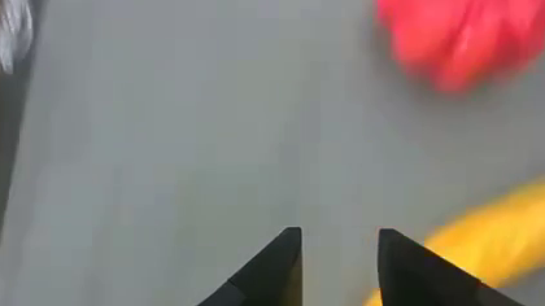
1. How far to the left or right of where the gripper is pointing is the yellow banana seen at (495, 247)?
7.5 cm right
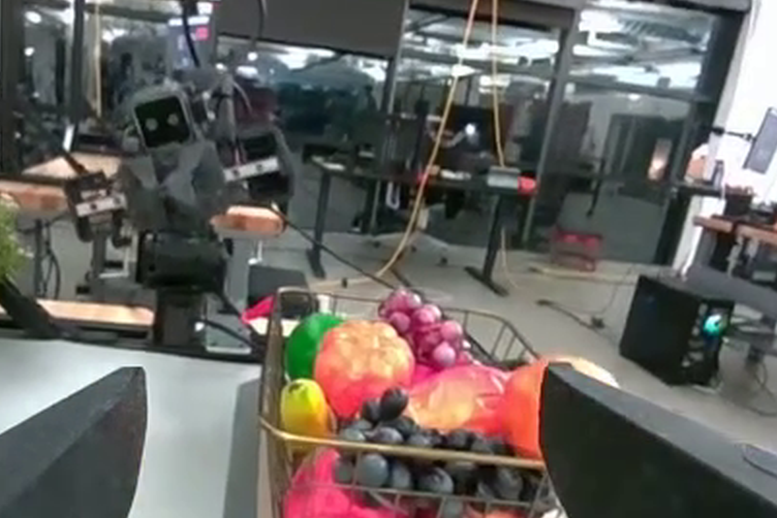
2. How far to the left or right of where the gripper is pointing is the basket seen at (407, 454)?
4.8 cm right
